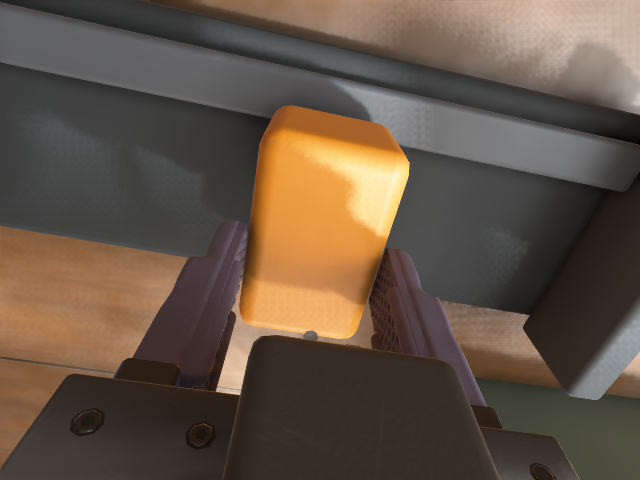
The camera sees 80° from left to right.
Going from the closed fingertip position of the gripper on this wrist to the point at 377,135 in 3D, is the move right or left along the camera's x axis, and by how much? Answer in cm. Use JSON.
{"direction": "right", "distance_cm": 2.6}

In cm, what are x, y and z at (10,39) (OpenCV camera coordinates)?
(-13.8, -8.9, 16.9)

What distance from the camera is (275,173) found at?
0.130 meters

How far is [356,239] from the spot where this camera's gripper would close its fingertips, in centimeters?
2.5

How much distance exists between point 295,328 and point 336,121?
0.293 ft

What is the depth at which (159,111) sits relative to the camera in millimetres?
197

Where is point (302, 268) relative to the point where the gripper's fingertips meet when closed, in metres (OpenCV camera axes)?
(-0.003, 0.002, -0.008)

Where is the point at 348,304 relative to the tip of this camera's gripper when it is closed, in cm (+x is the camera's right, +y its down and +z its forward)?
(1.5, 1.7, 0.0)

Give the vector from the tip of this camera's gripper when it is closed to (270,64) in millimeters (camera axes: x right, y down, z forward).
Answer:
(-19, -91, 17)

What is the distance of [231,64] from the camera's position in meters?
0.173

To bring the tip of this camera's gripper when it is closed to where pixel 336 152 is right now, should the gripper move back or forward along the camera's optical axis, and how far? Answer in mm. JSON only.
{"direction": "back", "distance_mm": 30}

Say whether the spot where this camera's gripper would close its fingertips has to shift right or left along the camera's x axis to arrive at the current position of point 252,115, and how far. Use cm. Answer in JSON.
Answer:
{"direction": "left", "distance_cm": 3.2}

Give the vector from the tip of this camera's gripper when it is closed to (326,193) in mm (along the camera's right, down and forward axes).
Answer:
(6, -26, -24)

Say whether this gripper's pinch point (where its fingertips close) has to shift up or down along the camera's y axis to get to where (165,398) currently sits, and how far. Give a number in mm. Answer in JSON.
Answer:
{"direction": "down", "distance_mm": 18}

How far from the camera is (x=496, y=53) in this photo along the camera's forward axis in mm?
208

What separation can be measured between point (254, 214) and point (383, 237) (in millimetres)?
50

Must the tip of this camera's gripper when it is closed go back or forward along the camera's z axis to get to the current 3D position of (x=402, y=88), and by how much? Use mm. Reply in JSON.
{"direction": "forward", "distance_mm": 33}

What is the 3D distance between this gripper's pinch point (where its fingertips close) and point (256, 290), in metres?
0.025

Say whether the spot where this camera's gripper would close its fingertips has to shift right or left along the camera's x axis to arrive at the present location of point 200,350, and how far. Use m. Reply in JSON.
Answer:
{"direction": "left", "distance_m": 0.025}

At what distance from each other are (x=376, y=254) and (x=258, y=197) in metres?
0.050
